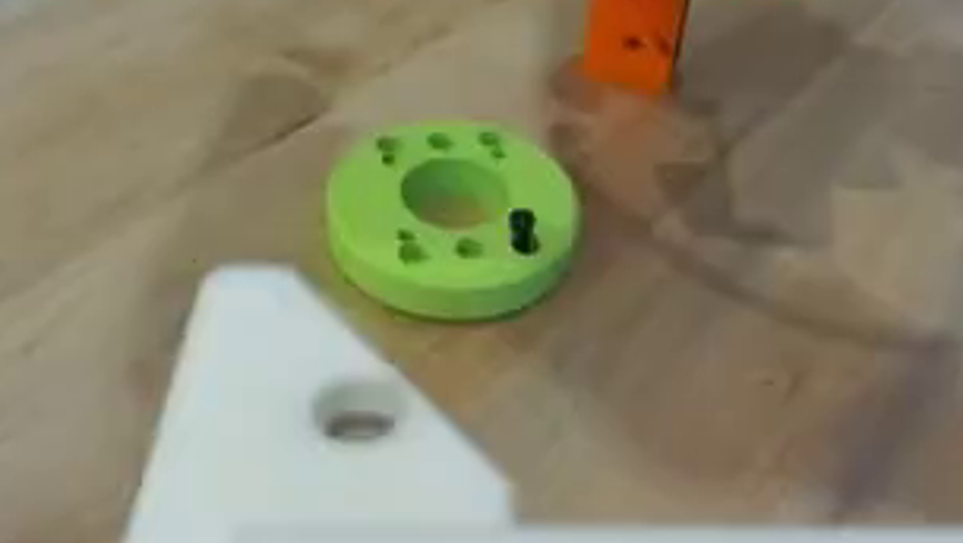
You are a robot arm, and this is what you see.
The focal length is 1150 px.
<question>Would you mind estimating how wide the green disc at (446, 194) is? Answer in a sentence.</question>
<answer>The green disc at (446, 194) measures 85 mm across.</answer>
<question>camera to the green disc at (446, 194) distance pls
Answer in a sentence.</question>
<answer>In this image, the depth of the green disc at (446, 194) is roughly 420 mm.</answer>
